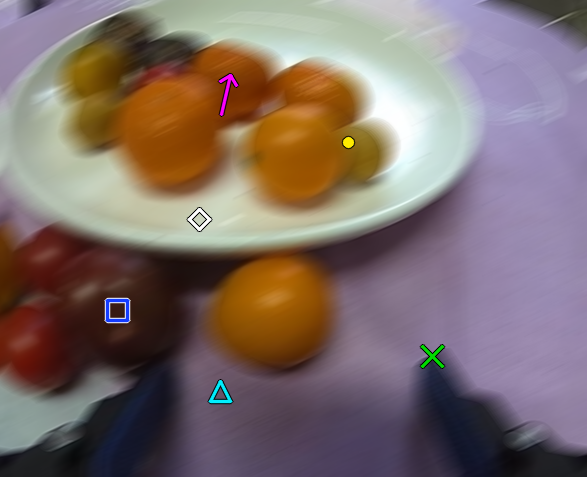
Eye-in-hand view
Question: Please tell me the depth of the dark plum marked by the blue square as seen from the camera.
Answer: 3.8 inches.

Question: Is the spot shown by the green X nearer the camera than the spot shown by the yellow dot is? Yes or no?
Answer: Yes.

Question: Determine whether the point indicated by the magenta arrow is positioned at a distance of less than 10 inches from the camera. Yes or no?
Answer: Yes.

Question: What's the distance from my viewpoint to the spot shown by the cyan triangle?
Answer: 4.5 inches.

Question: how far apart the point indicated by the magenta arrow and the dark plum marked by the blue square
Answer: 4.8 inches.

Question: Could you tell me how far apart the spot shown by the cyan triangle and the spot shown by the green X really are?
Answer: 2.7 inches.

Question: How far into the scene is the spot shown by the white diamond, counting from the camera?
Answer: 5.8 inches.

